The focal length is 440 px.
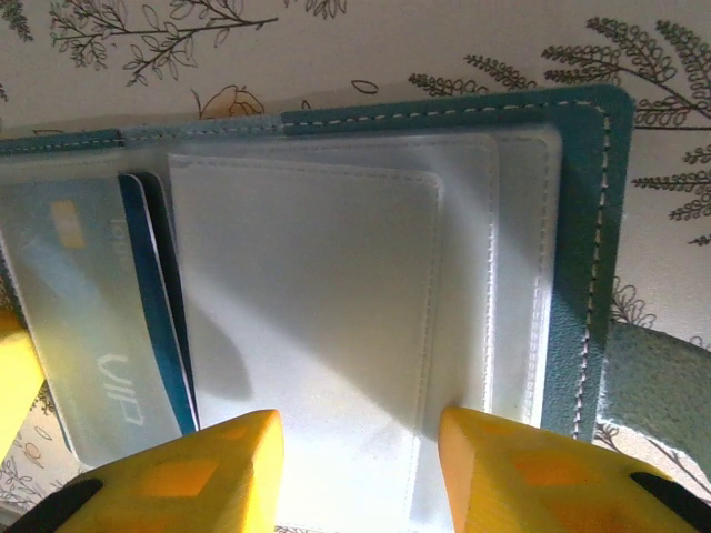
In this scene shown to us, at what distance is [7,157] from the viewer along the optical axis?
11.5 centimetres

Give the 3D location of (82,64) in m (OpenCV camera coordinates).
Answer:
(-0.065, -0.047, 0.101)

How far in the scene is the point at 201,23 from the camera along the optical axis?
0.088 meters

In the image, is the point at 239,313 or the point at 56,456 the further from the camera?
the point at 56,456

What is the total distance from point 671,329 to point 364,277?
0.056 metres

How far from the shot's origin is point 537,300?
79 mm

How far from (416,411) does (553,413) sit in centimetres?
2.7

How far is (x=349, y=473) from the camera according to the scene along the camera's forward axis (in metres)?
0.102

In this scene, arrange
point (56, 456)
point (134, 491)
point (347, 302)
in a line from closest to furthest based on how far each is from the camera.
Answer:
1. point (134, 491)
2. point (347, 302)
3. point (56, 456)

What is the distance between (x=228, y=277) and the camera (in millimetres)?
93

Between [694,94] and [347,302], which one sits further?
[347,302]

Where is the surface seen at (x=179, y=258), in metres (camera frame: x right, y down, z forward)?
(-0.040, -0.002, 0.096)

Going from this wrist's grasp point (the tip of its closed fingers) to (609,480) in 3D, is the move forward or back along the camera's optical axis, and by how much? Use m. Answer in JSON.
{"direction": "back", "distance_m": 0.032}

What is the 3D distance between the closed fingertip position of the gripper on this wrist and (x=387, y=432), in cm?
0.6

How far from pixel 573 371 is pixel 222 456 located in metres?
0.065

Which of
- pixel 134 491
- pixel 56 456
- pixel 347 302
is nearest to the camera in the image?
pixel 134 491

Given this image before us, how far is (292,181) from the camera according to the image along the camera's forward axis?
0.271ft

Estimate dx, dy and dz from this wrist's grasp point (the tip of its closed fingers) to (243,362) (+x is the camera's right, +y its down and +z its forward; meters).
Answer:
(-0.027, -0.014, 0.006)

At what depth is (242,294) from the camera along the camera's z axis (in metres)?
0.093

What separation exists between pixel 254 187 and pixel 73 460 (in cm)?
14.2

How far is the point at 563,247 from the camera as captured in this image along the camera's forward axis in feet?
0.249

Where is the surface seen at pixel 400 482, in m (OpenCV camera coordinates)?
(0.010, 0.050, 0.099)

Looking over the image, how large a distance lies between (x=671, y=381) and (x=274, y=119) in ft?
0.295

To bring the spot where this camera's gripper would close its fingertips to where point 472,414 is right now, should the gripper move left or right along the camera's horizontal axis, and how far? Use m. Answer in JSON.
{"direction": "right", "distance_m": 0.021}

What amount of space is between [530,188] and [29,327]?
0.450 ft

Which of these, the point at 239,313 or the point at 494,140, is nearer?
the point at 494,140

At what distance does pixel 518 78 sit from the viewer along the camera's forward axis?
0.072m
